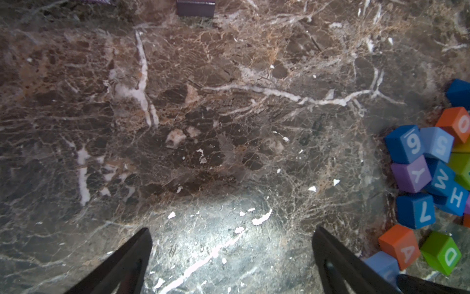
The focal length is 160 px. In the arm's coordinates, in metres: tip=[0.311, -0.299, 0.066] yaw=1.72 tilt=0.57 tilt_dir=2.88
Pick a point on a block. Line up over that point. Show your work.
Block: pixel (399, 243)
Spot straight below the gripper: (217, 208)
Error right in the picture ≈ 0.184 m
Error up in the picture ≈ -0.043 m
Picture right, in the arm's axes = (cos(yaw), sin(yaw)) = (cos(1.72), sin(1.72)) = (-0.149, 0.989)
Picture up, in the arm's axes = (-sin(yaw), cos(yaw)) = (-0.989, -0.149)
Move = error right · picture right + error up · picture up = 0.184 · (-0.149, 0.989) + (-0.043) · (-0.989, -0.149) = (0.015, 0.188) m
New position = tip + move = (0.311, -0.299) + (0.015, 0.188) = (0.326, -0.111) m
Length of the move = √(0.015² + 0.188²) = 0.189 m
Lined up already (within 0.02 m)? 0.189 ≥ 0.02, so no
